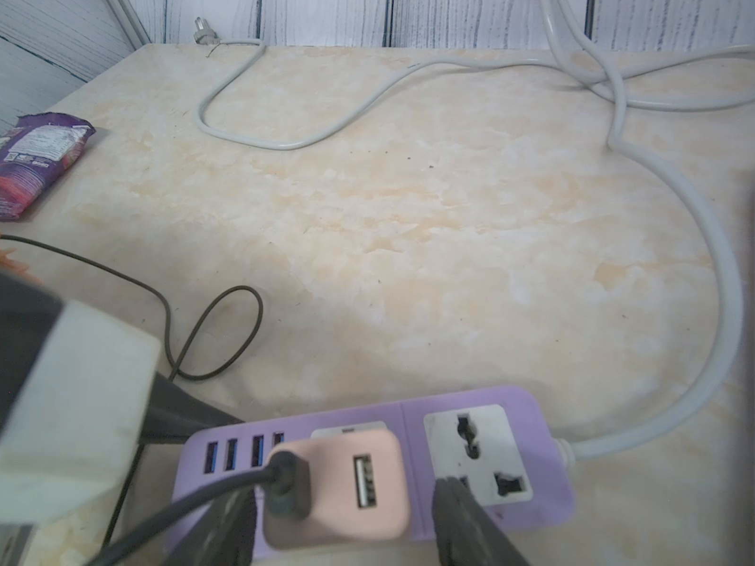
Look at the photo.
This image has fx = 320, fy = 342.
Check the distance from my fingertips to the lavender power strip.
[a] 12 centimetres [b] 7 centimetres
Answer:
[b] 7 centimetres
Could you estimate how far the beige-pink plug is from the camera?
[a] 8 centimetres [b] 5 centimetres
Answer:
[a] 8 centimetres
